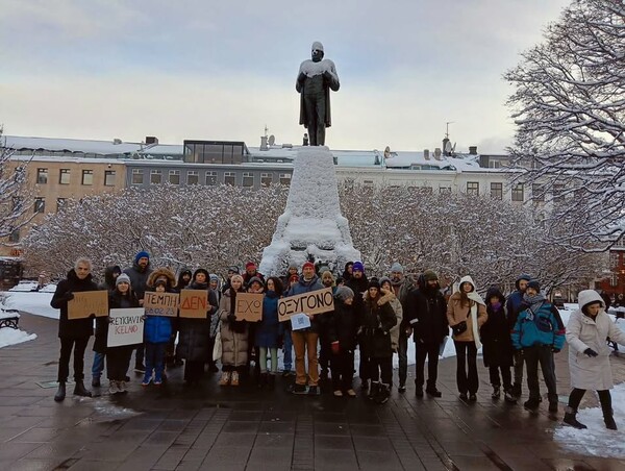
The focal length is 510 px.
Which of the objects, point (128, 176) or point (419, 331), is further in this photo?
point (128, 176)

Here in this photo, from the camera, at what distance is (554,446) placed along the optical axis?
5.65 m

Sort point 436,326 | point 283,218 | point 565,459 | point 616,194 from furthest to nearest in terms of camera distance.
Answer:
1. point 616,194
2. point 283,218
3. point 436,326
4. point 565,459

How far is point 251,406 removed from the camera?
6.89m

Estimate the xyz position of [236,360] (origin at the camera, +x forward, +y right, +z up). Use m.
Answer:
(8.05, -1.18, -1.95)

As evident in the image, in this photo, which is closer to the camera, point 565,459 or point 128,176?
point 565,459

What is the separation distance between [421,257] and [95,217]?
19959 millimetres

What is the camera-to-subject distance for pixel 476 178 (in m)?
55.4

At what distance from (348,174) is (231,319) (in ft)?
152

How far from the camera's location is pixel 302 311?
7730mm

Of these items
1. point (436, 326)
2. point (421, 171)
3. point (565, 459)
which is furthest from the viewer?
point (421, 171)

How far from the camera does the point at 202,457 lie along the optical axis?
4965 millimetres

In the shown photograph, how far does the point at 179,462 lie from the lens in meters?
4.84

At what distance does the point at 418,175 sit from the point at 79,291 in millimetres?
51183

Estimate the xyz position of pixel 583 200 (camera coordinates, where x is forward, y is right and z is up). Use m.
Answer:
(15.66, 8.26, 1.06)

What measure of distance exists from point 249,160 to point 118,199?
2394 centimetres

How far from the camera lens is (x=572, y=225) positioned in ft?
54.6

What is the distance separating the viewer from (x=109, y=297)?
7.69 m

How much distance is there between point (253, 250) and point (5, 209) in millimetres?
12170

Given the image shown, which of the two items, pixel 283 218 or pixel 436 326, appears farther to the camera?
pixel 283 218

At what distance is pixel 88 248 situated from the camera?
29.3m

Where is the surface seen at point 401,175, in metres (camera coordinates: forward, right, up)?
(55.38, 9.59, 6.45)

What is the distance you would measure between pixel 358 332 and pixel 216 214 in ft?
78.8
